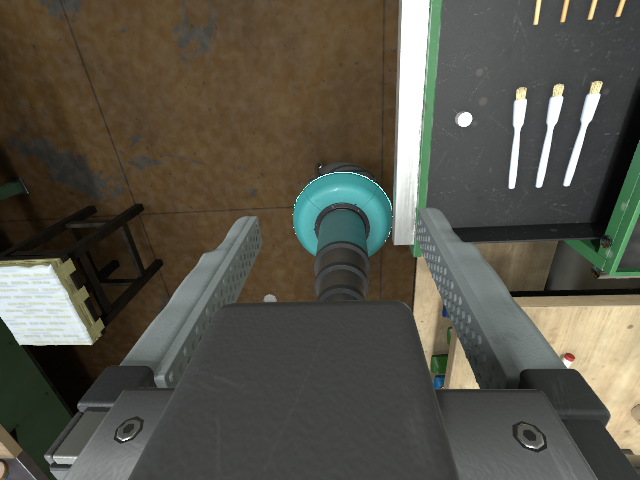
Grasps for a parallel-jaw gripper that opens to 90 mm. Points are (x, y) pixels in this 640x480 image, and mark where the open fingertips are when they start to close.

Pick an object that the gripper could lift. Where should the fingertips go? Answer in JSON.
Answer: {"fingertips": [[454, 131], [469, 104]]}

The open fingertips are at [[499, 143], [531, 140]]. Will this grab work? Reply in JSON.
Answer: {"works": true}

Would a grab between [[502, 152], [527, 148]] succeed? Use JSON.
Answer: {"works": true}

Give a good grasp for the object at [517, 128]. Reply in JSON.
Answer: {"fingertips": [[504, 143], [526, 139]]}

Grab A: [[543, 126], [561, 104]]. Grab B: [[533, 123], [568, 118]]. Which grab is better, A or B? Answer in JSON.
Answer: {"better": "B", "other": "finger_hits_object"}

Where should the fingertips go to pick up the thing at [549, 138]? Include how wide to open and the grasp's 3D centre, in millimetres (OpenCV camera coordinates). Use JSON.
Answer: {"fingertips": [[529, 140], [566, 137]], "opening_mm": 58, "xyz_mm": [376, -167, 532]}

